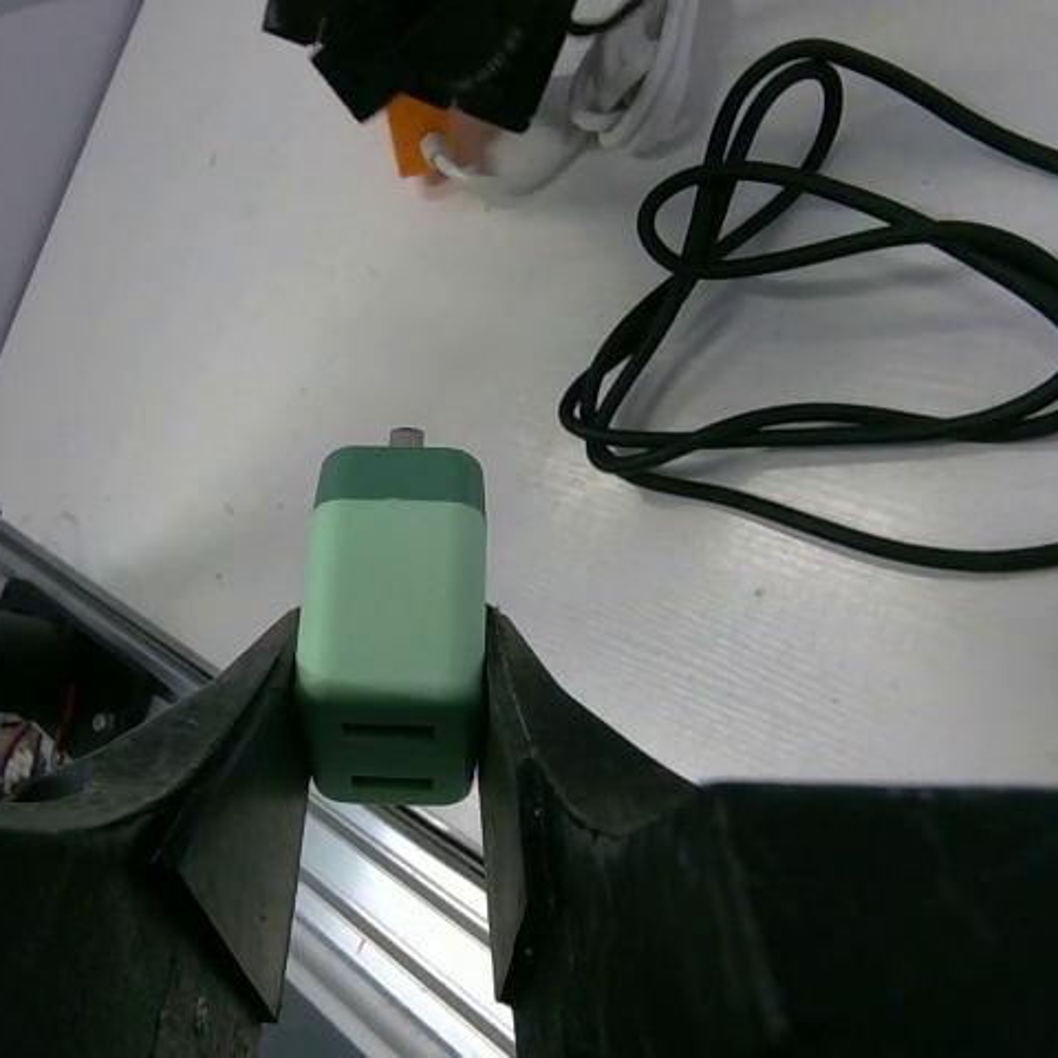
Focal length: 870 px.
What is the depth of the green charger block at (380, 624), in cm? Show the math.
Real span ≈ 2.5 cm
Edges: (301, 623), (484, 627)
Apparent span = √((484 - 301)² + (627 - 623)²) = 183 px
Depth = focal length · real span / apparent span = 870 · 2.5 / 183 = 11.9 cm
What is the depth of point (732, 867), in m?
0.032
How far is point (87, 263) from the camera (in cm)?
71.0
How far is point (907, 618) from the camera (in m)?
0.283
